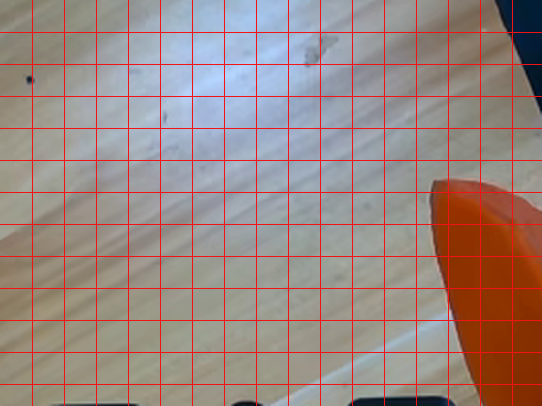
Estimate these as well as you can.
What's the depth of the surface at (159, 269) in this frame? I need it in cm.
36.3 cm
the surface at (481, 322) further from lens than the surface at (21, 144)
No
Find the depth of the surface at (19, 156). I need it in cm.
33.0 cm
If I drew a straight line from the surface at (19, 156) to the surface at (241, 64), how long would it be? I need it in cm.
10.1 cm
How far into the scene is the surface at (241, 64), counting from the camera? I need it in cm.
34.1 cm
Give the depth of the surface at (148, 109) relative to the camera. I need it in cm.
33.8 cm
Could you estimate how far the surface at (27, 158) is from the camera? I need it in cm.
33.2 cm
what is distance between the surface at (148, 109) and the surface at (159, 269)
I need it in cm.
7.4 cm
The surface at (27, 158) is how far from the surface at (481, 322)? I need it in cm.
24.7 cm
